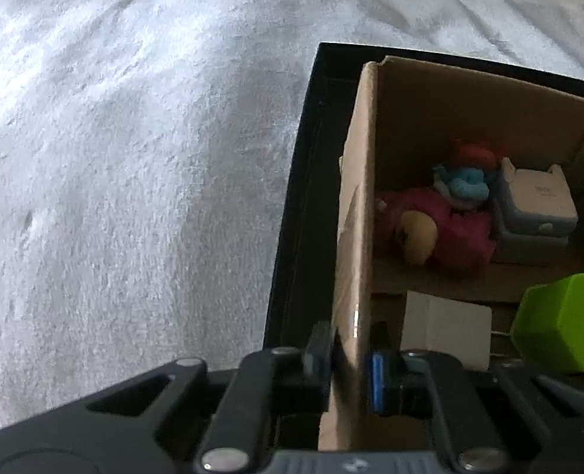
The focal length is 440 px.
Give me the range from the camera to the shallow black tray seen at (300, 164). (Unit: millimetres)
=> The depth is 257 millimetres.
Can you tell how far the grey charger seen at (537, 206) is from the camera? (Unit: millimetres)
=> Roughly 198 millimetres.
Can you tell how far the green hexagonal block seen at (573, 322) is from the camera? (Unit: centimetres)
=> The depth is 16.2 centimetres.
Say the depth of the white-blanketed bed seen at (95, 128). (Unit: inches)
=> Approximately 12.4 inches.
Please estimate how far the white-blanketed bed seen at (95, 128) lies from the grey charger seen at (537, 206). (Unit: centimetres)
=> That's roughly 31.4 centimetres.
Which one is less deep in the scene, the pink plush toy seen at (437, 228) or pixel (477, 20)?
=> The pink plush toy seen at (437, 228).
